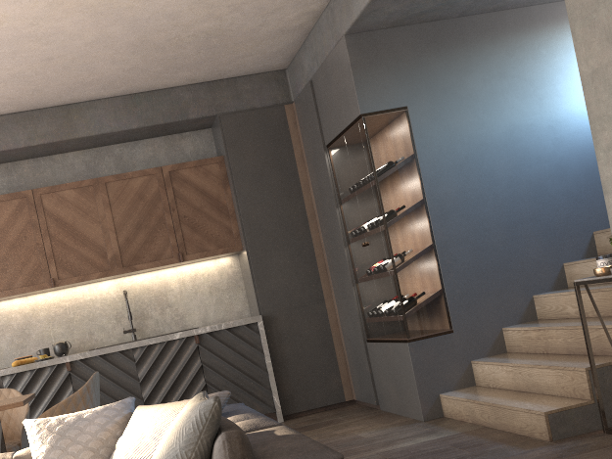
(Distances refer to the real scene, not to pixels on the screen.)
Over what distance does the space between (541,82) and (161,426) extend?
4.20 metres

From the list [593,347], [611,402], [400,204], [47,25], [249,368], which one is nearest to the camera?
[611,402]

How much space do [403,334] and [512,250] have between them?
3.27 ft

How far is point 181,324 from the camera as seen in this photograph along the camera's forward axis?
7.89 m

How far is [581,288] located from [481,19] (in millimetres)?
2057

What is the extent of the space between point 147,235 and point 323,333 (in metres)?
1.78

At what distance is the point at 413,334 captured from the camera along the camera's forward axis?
6065 mm

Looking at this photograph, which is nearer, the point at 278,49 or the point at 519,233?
the point at 519,233

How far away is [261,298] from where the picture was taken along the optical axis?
24.9 feet

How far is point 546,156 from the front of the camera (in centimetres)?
645

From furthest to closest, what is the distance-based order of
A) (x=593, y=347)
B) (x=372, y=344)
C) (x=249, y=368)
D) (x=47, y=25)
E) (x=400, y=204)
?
(x=249, y=368), (x=372, y=344), (x=400, y=204), (x=47, y=25), (x=593, y=347)

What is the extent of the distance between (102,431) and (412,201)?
10.4 ft

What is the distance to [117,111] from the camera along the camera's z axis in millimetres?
7525

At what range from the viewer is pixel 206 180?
306 inches

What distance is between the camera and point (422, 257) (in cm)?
615

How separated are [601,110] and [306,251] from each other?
3464 millimetres

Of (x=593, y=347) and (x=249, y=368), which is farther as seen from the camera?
(x=249, y=368)

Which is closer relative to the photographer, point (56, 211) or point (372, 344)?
point (372, 344)

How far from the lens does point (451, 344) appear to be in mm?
6114

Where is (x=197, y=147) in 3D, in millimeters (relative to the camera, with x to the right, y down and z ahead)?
(-1013, -758, 8129)

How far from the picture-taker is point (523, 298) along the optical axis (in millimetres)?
6274

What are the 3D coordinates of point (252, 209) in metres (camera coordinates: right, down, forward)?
(-0.48, -0.17, 7.65)

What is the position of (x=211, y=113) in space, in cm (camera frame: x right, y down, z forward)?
(-84, -101, 770)
